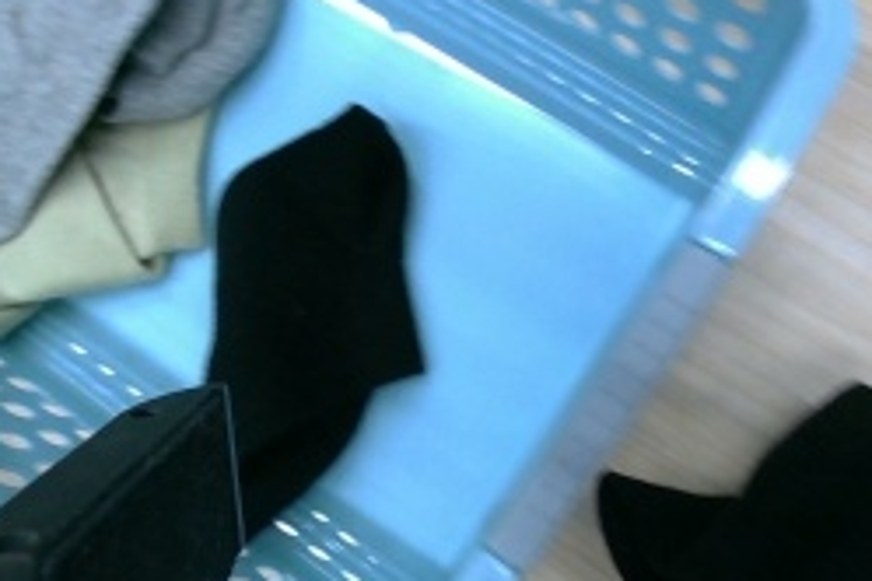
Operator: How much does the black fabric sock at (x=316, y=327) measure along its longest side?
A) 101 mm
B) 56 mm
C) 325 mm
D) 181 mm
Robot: A) 101 mm
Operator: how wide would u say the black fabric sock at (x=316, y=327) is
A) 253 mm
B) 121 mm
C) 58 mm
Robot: C) 58 mm
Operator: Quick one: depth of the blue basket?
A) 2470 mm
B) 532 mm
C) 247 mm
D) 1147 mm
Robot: C) 247 mm
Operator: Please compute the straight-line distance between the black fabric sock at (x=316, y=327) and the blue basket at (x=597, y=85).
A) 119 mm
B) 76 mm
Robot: A) 119 mm
